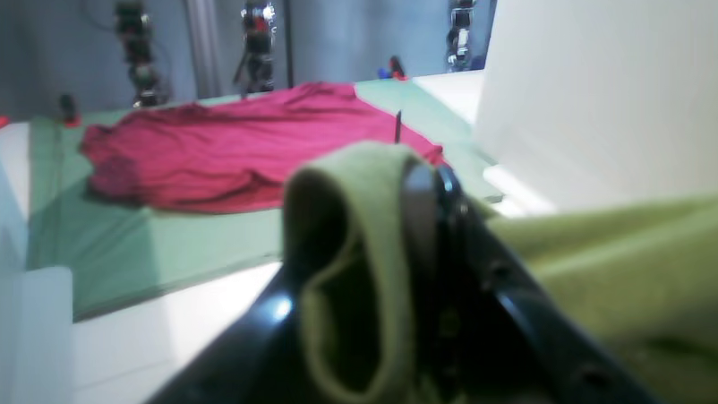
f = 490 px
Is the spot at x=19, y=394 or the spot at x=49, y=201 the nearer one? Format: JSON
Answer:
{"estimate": "spot at x=19, y=394"}
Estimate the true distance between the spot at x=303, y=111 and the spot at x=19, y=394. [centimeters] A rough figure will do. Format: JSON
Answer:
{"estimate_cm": 75}
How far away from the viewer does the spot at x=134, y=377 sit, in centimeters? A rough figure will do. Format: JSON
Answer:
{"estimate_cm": 61}
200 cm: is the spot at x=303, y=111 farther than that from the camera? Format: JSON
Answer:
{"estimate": false}
